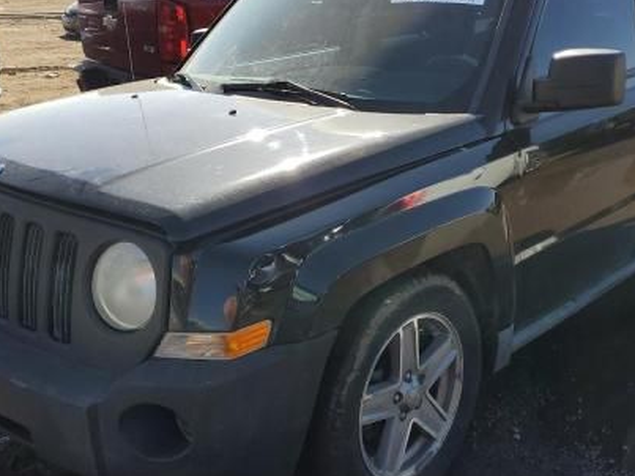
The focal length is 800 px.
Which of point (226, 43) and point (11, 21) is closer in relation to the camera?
point (226, 43)

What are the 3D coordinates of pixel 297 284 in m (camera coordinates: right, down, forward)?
(-0.05, 0.12, 2.11)

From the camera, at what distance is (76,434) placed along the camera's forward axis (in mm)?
2082

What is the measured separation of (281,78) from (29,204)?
1.25 meters

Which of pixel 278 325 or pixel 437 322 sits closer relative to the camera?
pixel 278 325

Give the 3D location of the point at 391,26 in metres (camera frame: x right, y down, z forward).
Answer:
(0.30, -0.85, 3.17)

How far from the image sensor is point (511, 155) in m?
2.79

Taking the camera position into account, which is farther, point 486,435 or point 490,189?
point 486,435

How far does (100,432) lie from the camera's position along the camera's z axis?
6.76 feet

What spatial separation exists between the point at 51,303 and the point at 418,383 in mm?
1182

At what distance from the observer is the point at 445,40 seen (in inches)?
118

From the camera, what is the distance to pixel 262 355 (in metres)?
2.08

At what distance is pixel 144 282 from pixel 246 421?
1.48 feet

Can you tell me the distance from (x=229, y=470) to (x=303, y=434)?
0.77ft

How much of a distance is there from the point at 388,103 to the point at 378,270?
2.83ft

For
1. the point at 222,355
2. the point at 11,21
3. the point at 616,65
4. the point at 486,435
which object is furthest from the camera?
the point at 11,21

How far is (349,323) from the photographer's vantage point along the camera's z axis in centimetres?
233

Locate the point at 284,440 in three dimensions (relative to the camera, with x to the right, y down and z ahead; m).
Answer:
(-0.09, 0.55, 2.19)

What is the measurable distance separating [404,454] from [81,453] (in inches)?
43.0

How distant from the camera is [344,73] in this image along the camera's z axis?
311 centimetres

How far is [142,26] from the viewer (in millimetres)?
7088

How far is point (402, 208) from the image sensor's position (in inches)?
93.2

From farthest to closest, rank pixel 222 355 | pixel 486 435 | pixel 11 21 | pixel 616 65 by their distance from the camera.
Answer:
pixel 11 21 > pixel 486 435 > pixel 616 65 > pixel 222 355
